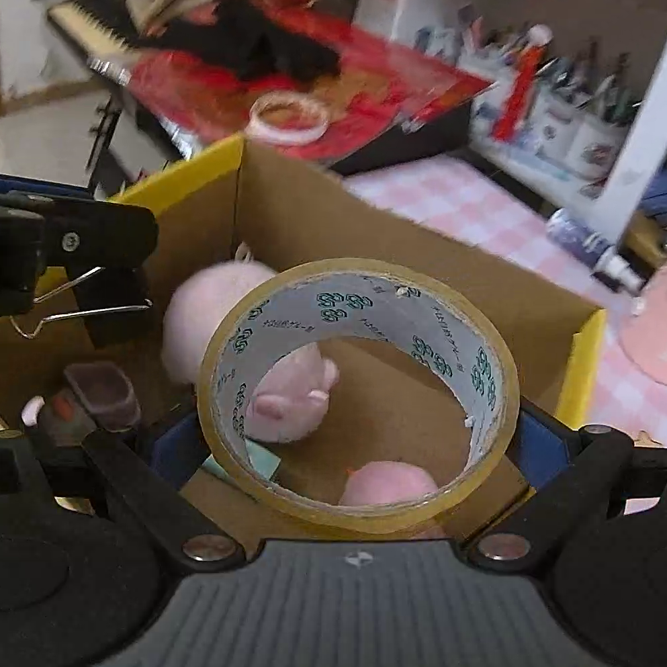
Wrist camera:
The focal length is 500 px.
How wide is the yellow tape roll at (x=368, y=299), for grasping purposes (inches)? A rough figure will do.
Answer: 3 in.
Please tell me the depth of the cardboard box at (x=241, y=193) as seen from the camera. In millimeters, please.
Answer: 315 mm.
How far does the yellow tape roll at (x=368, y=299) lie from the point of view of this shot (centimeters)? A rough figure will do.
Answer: 14 cm.
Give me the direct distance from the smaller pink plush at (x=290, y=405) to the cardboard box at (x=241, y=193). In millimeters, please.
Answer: 145 mm.
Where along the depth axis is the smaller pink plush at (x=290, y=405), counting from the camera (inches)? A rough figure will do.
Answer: 9 in.
